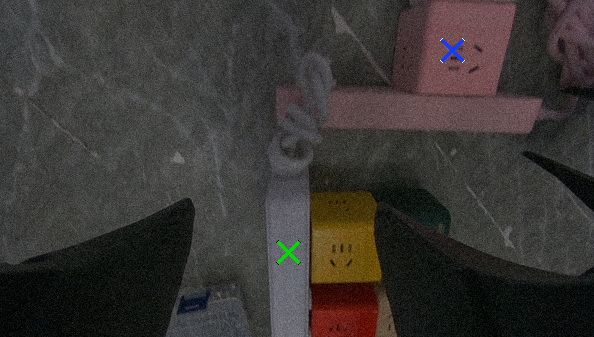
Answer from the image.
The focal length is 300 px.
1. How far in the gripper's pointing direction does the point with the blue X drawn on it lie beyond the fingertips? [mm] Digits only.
110
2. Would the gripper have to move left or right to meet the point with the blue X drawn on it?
right
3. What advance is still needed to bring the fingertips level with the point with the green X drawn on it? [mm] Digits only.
11
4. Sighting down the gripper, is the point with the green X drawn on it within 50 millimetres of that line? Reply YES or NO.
NO
